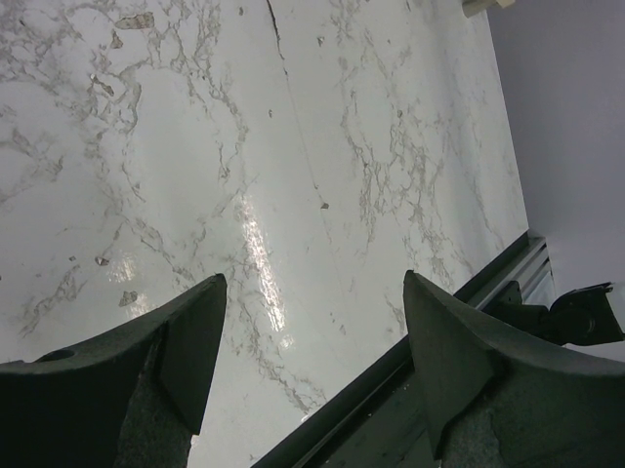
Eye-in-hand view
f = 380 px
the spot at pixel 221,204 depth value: 26.2 cm
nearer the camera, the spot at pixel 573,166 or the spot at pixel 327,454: the spot at pixel 327,454
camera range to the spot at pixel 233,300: 26.2 cm
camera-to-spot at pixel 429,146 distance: 46.9 cm
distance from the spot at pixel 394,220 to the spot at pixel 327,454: 22.7 cm
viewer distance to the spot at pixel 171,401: 9.3 cm
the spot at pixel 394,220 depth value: 40.3 cm
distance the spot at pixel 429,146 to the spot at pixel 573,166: 39.3 cm
